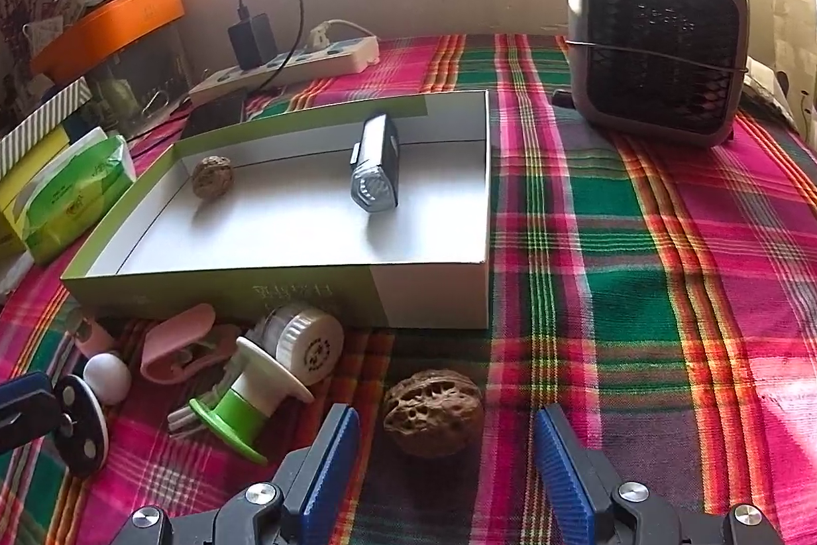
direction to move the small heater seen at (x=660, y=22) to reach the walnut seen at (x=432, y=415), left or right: left
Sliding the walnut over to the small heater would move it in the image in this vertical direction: up.
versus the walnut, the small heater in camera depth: farther
